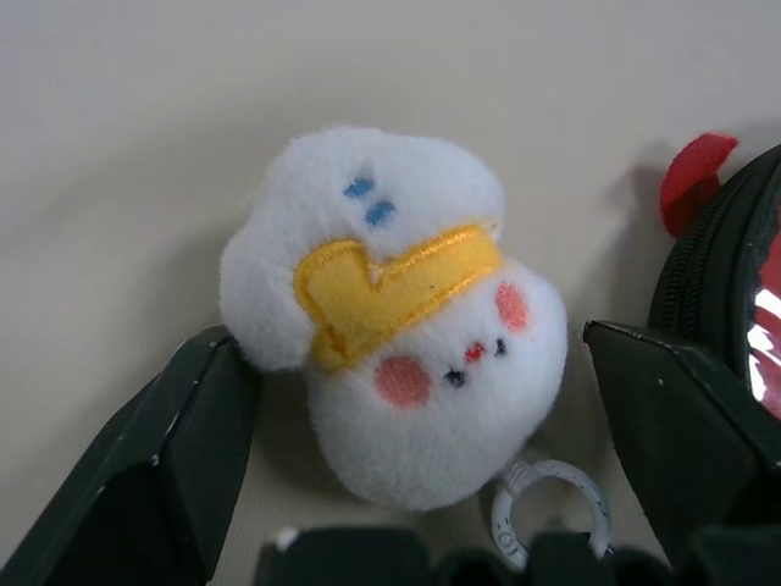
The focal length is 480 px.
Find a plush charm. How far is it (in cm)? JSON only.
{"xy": [397, 311], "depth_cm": 7.7}
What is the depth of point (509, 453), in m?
0.084
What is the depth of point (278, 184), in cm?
8.4
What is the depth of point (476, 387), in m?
0.078
